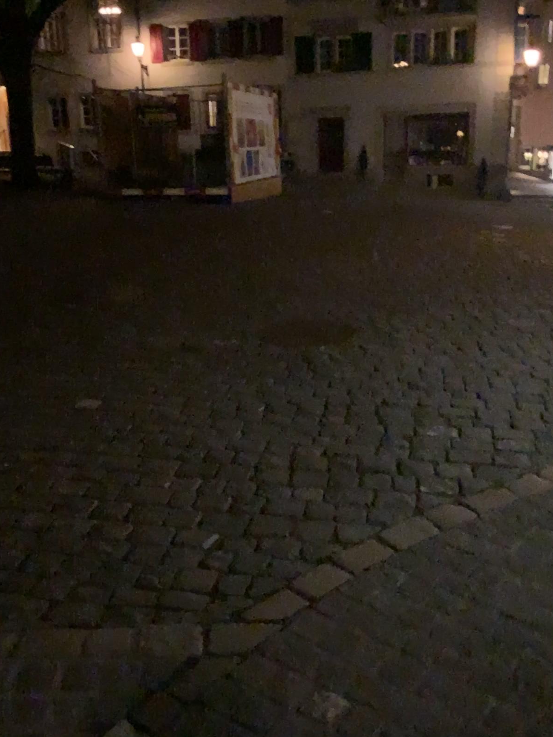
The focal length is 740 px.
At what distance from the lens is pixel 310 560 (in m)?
2.56

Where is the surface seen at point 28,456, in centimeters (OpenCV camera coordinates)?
(-114, 40, 338)

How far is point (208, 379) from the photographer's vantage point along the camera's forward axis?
4314 millimetres

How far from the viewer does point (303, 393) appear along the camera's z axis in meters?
4.07

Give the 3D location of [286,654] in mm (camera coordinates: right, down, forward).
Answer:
(25, 797, 2100)

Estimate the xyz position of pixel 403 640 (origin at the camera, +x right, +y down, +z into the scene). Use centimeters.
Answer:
(36, 77, 213)

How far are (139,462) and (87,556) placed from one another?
0.74 metres

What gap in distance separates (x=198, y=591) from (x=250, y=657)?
0.38m

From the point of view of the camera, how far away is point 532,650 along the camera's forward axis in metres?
2.07

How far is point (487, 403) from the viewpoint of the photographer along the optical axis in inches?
148

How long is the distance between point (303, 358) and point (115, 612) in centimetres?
253

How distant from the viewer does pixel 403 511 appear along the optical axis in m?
2.84

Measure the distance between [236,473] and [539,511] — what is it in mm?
1226

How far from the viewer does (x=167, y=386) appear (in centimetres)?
421

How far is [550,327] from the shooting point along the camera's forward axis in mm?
4963

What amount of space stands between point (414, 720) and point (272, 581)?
720mm

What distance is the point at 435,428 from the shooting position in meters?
3.53

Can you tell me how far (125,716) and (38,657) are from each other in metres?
0.37
